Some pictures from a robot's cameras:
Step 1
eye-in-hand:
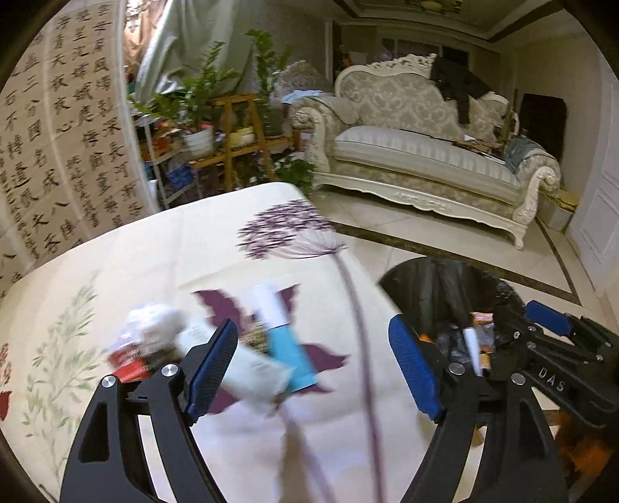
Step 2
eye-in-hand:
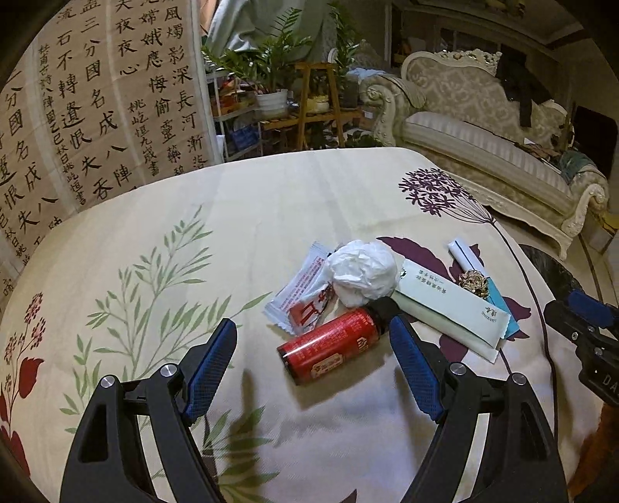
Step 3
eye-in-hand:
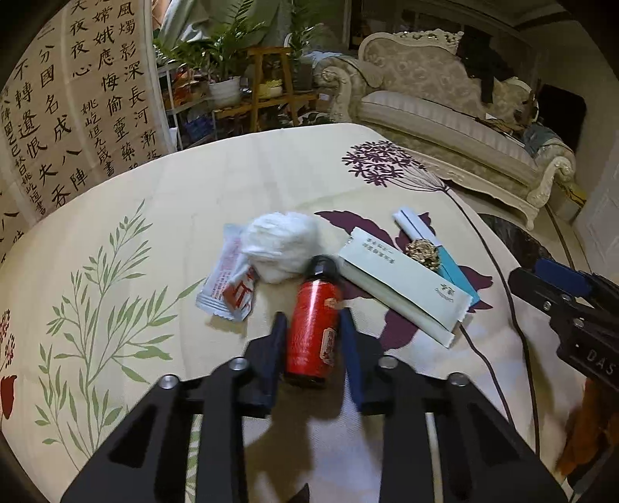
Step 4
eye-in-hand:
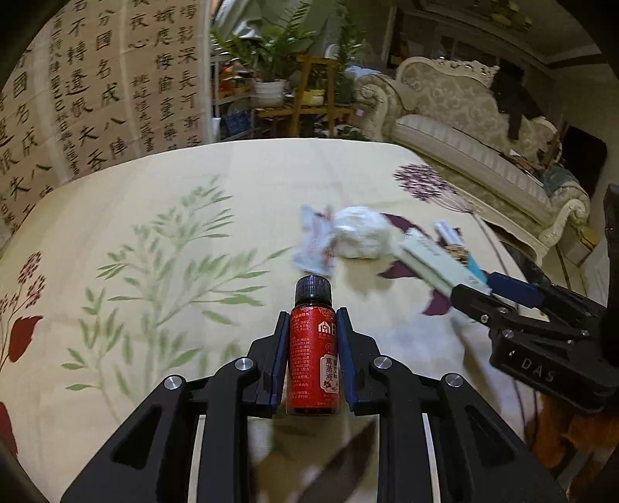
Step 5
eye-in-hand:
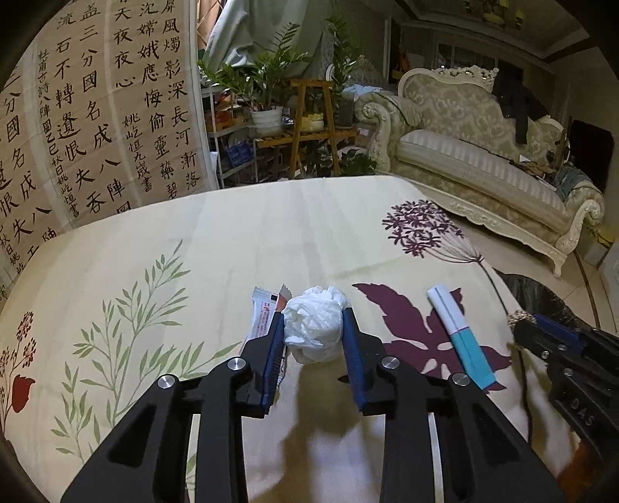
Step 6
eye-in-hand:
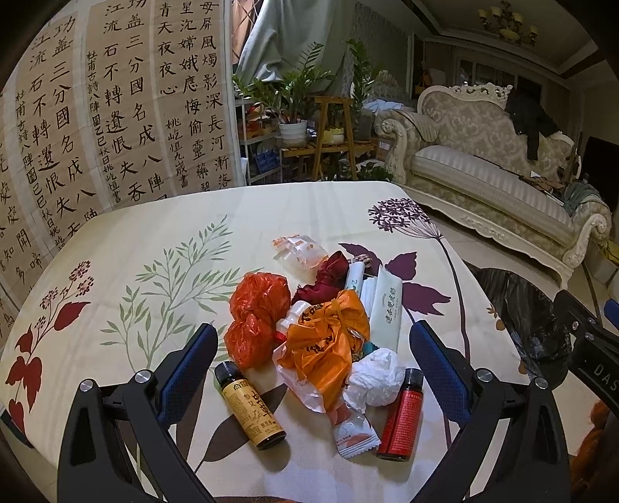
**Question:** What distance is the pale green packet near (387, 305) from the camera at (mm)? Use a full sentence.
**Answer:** Looking through the camera, the pale green packet near (387, 305) is about 197 millimeters away.

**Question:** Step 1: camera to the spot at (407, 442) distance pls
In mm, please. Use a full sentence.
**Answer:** The spot at (407, 442) lies at roughly 107 millimeters from the camera.

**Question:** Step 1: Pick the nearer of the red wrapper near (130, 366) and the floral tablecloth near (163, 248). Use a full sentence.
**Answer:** Of the red wrapper near (130, 366) and the floral tablecloth near (163, 248), the camera is closer to the red wrapper.

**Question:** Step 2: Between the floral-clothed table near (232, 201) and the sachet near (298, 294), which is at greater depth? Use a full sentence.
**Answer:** Of the pair the floral-clothed table near (232, 201) and the sachet near (298, 294), the one farther out is the floral-clothed table.

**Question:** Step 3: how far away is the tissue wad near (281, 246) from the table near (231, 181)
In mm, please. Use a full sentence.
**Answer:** Going straight from the table near (231, 181) to the tissue wad near (281, 246) covers 141 millimeters.

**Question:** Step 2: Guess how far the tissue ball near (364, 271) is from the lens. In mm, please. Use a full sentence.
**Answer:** The tissue ball near (364, 271) has a depth from the camera of 126 millimeters.

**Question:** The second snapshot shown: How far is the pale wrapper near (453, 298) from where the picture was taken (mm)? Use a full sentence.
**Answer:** The camera depth at the pale wrapper near (453, 298) is 133 millimeters.

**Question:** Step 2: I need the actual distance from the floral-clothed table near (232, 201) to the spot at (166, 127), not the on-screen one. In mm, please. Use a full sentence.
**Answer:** The floral-clothed table near (232, 201) and the spot at (166, 127) are 729 millimeters apart.

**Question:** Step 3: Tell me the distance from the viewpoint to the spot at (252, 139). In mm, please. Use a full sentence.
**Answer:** In camera coordinates, the spot at (252, 139) has a depth of 292 millimeters.

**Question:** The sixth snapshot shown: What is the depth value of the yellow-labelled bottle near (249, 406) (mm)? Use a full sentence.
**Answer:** Looking through the camera, the yellow-labelled bottle near (249, 406) is about 135 millimeters away.

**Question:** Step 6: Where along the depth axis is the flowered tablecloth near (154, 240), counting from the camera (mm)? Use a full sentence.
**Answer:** The camera sees the flowered tablecloth near (154, 240) at a depth of 319 millimeters.

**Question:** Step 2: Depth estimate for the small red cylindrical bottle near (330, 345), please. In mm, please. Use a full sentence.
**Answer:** The camera is separated from the small red cylindrical bottle near (330, 345) by 112 millimeters.

